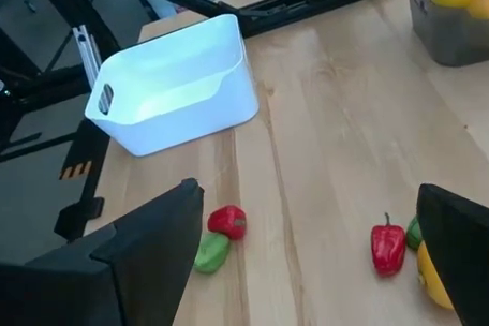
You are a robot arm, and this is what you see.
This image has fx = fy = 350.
Tell me the distance between the small red pepper near column 389, row 241 and the green pepper near column 212, row 250. (in m)
about 0.149 m
From where the camera stands, is the green pepper near column 212, row 250 or the small red pepper near column 389, row 241 closer?
the small red pepper
Hey, how wide's the small red pepper near column 389, row 241? (in m)
about 0.025 m
